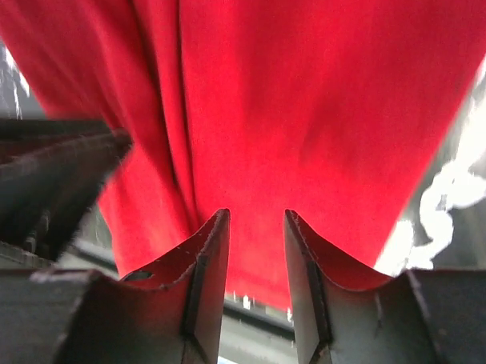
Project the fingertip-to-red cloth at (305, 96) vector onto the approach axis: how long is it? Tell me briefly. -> Still 37 mm.
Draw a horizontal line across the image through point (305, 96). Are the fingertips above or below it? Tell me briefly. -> In the image, the fingertips are below point (305, 96).
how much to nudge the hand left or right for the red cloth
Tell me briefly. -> Just about 23 mm right.
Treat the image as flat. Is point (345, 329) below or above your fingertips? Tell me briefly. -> In the image, point (345, 329) is below the fingertips.
